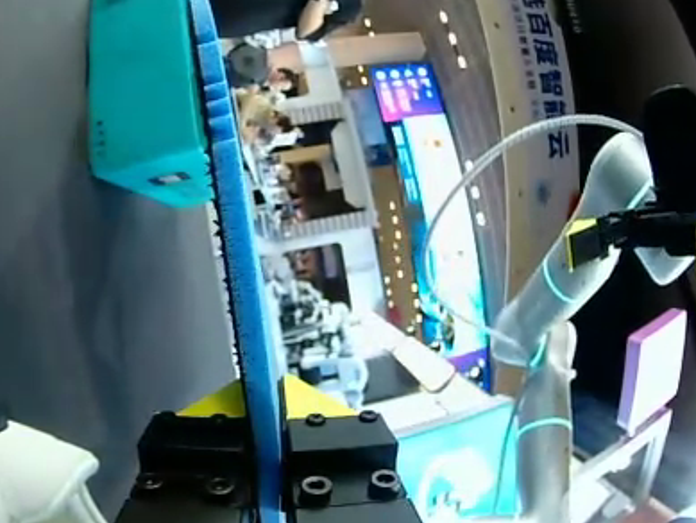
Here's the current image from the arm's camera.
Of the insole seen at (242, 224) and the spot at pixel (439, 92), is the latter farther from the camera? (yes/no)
yes
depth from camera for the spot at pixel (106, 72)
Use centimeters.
Somewhere near 35.5 centimetres.
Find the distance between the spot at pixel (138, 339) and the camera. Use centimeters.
I'd estimate 43.7 centimetres.
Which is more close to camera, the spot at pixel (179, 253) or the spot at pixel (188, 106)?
That's the spot at pixel (188, 106).
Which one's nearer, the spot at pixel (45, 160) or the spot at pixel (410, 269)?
Should be the spot at pixel (45, 160).
